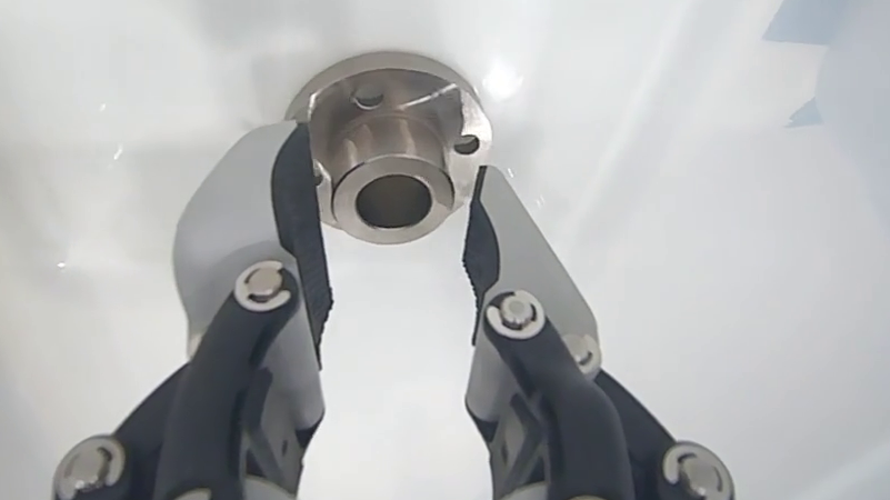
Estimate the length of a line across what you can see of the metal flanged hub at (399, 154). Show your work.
Real size ≈ 4.8 cm
Edge pixels: (363, 54), (427, 233)
Size in the image = √((427 - 363)² + (233 - 54)²) = 190 px
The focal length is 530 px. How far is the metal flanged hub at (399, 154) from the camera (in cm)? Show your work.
Depth = focal length × real size / size in the image = 530 × 4.8 / 190 = 13.4 cm
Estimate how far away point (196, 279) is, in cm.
9.4
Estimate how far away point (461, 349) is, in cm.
21.6
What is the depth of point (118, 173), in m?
0.142
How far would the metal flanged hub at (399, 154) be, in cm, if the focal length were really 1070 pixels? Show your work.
Depth = focal length × real size / size in the image = 1070 × 4.8 / 190 = 27.0 cm
